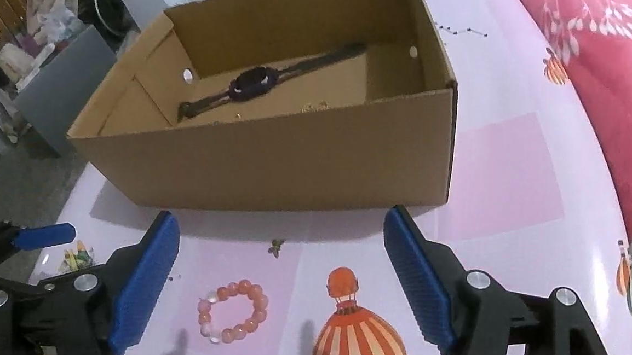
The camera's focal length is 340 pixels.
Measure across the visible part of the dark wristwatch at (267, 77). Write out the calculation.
True size ≈ 22.0 cm
Edges: (177, 115), (343, 46)
Apparent size = √((343 − 177)² + (115 − 46)²) = 180 px
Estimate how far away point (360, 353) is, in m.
0.171
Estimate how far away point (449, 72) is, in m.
0.147
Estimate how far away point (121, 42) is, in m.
2.005
